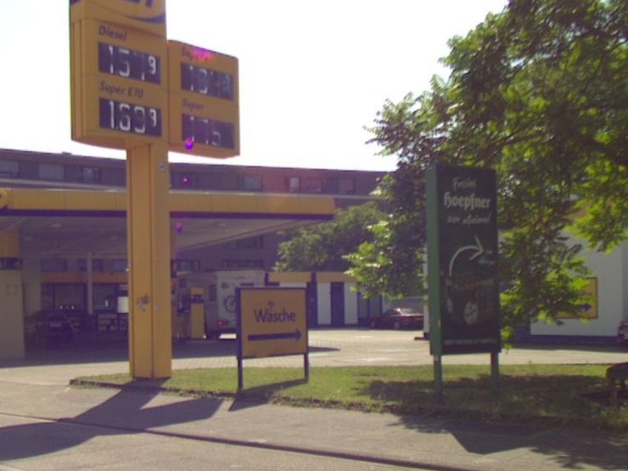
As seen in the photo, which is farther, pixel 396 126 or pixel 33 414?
pixel 396 126

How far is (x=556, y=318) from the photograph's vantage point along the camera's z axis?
16.1 m

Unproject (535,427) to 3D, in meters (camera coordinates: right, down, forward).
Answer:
(2.53, 2.18, 10.35)

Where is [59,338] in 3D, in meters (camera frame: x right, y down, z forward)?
(-10.95, 4.27, 35.31)

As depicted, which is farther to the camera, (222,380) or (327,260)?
(327,260)

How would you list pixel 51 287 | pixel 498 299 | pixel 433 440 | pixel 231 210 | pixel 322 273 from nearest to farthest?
pixel 433 440 < pixel 498 299 < pixel 231 210 < pixel 51 287 < pixel 322 273

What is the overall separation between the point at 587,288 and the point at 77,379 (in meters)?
11.2

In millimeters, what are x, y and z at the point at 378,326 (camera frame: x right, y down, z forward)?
(3914, 5595, 54513)

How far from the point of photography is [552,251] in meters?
15.6

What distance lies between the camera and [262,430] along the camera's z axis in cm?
1067

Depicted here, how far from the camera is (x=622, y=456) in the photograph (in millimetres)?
8612

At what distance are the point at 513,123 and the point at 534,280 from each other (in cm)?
303

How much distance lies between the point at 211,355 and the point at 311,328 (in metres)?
11.8

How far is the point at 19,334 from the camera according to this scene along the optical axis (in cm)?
2926

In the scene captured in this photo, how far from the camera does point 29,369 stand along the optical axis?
22.4 metres

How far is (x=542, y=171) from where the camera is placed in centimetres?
1537

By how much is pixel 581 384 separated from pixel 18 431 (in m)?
8.53

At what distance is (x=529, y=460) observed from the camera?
333 inches

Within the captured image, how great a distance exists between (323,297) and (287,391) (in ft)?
139

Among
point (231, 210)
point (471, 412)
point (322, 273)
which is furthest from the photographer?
point (322, 273)

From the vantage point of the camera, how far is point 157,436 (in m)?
10.4

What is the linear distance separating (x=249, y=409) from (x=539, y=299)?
5714 mm

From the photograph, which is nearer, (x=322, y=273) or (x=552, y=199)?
(x=552, y=199)
